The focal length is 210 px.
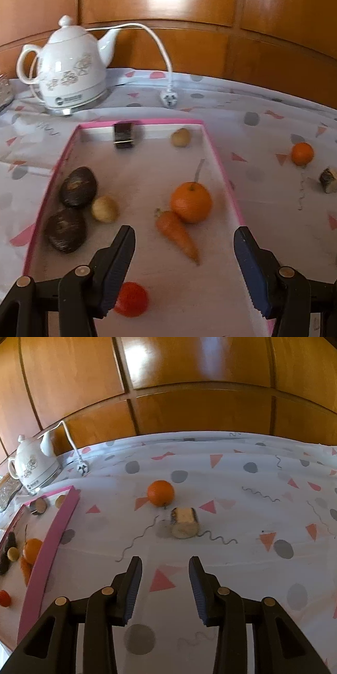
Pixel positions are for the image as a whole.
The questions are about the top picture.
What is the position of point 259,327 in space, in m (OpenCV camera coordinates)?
(0.068, 0.124, 0.118)

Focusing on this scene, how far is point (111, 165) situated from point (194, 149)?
0.375 ft

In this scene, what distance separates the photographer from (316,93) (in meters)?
0.448

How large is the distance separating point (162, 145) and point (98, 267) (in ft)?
0.763

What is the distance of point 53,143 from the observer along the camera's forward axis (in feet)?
0.993

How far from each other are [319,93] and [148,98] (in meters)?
0.460

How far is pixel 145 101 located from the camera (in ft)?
1.345

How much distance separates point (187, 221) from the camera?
0.637ft

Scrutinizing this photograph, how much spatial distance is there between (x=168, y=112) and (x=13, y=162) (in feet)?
0.890

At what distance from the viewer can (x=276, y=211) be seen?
0.732ft

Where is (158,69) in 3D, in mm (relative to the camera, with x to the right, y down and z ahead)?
(-29, -248, 486)

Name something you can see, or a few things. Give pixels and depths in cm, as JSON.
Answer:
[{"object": "small tan fruit", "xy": [180, 138], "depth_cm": 28.6}, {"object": "small yellowish fruit", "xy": [105, 208], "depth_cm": 19.1}, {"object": "carrot", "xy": [177, 235], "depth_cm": 18.1}, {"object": "red tomato", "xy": [131, 299], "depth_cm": 12.8}]

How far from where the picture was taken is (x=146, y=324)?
0.432ft

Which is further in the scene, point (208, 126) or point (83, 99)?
point (83, 99)

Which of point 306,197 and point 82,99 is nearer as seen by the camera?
point 306,197

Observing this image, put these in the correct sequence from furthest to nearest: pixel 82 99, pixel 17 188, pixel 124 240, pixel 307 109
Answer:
pixel 307 109
pixel 82 99
pixel 17 188
pixel 124 240

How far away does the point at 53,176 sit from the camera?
21.0 cm

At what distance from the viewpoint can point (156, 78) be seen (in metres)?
0.456
